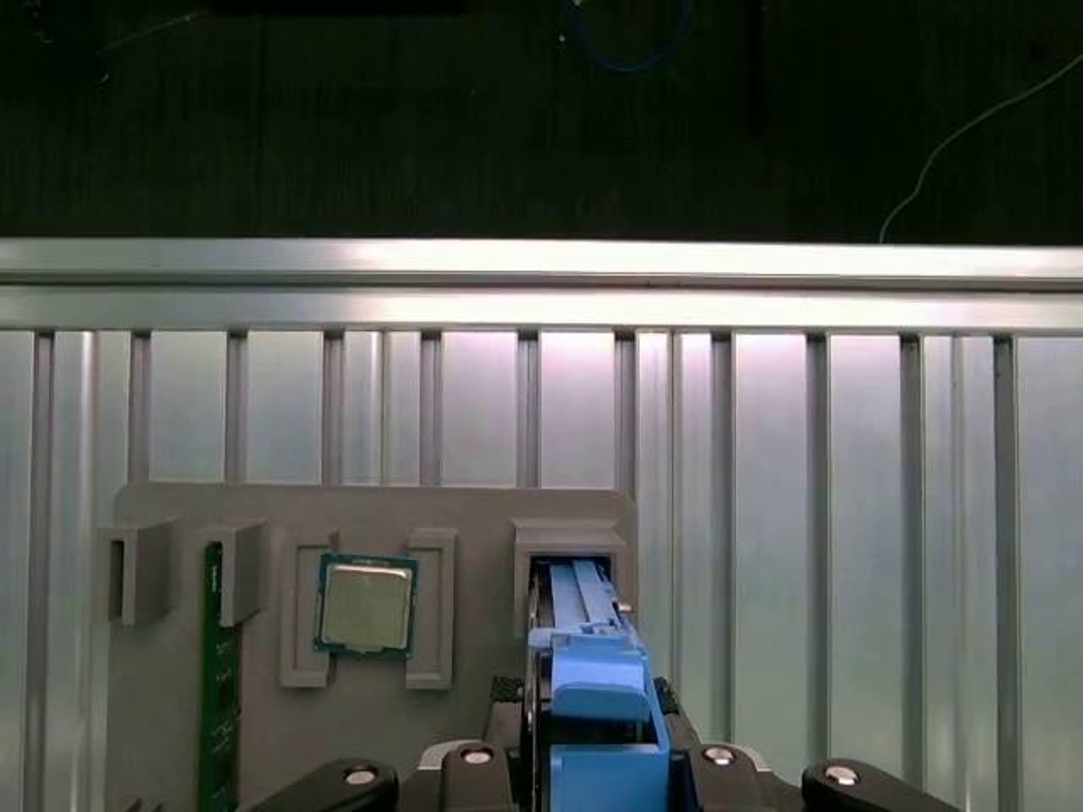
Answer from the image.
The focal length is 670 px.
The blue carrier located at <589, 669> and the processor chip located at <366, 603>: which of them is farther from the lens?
processor chip
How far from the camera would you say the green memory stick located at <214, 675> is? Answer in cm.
24.2
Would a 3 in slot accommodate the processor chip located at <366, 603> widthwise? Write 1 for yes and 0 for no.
1
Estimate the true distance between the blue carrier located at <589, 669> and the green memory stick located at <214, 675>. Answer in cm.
18.4
